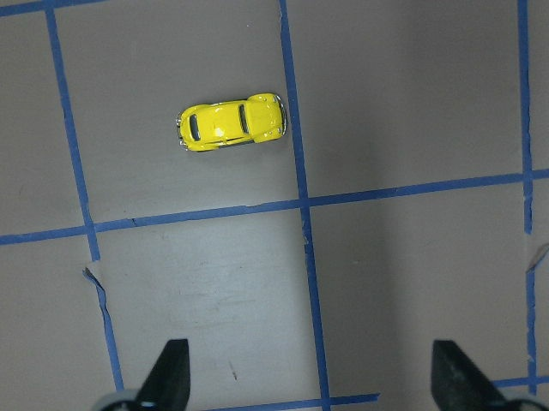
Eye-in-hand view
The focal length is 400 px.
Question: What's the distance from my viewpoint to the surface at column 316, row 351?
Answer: approx. 46.4 centimetres

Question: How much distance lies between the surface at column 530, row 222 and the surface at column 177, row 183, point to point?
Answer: approx. 39.1 centimetres

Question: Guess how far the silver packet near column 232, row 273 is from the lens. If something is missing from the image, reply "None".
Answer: None

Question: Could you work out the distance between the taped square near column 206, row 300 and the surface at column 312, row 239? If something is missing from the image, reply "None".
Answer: approx. 14.1 centimetres

